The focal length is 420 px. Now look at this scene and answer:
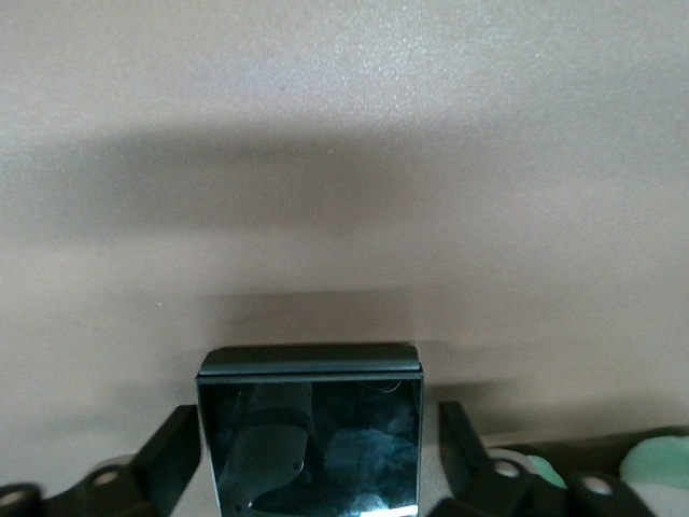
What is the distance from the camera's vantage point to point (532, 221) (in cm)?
13.0

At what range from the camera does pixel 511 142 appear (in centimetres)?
12.3

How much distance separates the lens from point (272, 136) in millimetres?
122

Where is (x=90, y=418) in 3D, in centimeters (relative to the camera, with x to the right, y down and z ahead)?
(-9.5, 5.8, 15.2)

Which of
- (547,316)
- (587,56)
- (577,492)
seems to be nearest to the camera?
(577,492)

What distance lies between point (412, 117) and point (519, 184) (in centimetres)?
3.9

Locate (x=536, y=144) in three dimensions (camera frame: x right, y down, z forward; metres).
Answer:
(0.056, -0.034, 0.123)

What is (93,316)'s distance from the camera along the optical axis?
0.140 m

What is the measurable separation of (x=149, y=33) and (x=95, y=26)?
0.015 metres

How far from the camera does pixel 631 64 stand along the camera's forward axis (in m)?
0.116

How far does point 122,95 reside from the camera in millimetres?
119

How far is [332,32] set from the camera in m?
0.114

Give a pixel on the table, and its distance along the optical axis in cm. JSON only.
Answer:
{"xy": [345, 161], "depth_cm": 12.5}

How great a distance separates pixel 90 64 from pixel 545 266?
0.149 metres

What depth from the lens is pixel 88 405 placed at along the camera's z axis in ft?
0.495

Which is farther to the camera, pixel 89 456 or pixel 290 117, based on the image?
pixel 89 456

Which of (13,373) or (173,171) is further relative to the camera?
(13,373)
